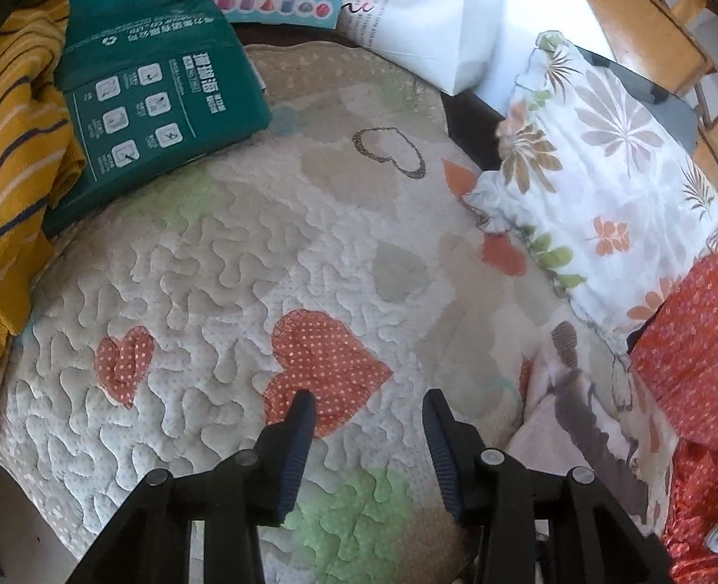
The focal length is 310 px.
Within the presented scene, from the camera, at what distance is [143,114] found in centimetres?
17.8

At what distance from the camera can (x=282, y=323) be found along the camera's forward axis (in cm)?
20.6

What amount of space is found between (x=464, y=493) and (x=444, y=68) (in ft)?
1.920

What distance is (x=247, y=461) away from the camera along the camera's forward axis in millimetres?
71

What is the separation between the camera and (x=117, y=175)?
171 millimetres

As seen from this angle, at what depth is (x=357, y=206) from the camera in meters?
0.298

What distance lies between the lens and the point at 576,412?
0.287m

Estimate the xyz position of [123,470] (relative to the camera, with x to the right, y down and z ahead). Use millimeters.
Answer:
(-131, 93, 113)

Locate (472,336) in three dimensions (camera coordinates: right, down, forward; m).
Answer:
(0.111, 0.043, 0.292)

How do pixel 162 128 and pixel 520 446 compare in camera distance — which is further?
pixel 520 446

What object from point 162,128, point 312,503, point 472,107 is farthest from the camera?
point 472,107

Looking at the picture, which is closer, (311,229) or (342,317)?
(342,317)

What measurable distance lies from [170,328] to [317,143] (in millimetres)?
252

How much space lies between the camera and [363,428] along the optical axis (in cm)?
19.0

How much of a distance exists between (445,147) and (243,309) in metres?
0.439

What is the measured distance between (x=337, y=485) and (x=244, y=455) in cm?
11.6

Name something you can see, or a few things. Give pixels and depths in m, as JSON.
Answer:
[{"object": "quilt", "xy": [231, 260], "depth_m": 0.207}]

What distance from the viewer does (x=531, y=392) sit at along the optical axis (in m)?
0.286
